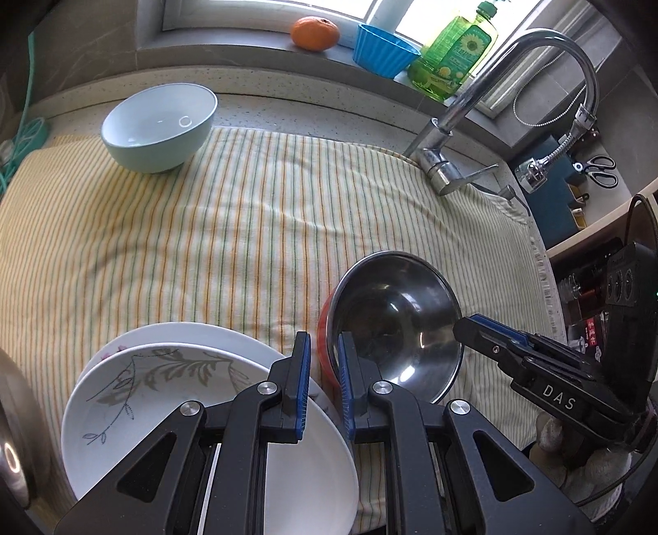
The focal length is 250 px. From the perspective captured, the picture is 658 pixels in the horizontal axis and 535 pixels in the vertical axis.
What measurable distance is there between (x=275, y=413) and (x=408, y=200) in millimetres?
269

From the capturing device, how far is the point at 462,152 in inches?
18.28

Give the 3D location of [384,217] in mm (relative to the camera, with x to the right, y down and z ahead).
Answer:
(62, -58, 254)

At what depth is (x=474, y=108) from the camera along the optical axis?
45.0cm

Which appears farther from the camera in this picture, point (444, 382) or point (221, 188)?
point (221, 188)

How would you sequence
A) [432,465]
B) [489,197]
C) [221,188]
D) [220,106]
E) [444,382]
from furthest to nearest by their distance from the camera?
[489,197] → [220,106] → [221,188] → [444,382] → [432,465]

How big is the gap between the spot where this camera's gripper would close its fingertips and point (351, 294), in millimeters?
44

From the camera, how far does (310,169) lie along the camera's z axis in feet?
0.822

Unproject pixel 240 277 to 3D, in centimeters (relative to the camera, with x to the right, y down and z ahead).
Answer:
(-6.4, 0.3, 18.4)

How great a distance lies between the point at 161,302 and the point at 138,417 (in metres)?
0.086

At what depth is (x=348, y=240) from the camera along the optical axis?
0.748 ft

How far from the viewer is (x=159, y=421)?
10.9cm

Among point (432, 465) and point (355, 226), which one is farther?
point (355, 226)

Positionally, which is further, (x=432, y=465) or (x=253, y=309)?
(x=253, y=309)

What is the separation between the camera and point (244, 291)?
18.2 centimetres

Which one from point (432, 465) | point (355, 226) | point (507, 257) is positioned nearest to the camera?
point (432, 465)

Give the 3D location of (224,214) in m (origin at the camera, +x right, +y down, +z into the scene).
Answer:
(-0.082, -0.049, 0.194)

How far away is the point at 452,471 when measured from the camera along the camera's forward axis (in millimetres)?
47

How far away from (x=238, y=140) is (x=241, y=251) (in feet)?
0.449

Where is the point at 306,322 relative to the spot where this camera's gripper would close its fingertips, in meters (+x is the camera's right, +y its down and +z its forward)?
(-0.014, 0.002, 0.059)

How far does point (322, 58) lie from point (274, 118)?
126mm

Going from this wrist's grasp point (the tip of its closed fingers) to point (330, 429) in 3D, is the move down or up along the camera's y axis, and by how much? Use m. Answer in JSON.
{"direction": "down", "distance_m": 0.050}

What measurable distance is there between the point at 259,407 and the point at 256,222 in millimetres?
161

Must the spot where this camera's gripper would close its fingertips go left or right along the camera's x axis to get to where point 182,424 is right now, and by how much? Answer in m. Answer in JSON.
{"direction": "left", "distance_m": 0.041}

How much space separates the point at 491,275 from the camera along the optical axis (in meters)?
0.295

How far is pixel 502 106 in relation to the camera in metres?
0.429

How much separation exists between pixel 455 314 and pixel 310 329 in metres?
0.110
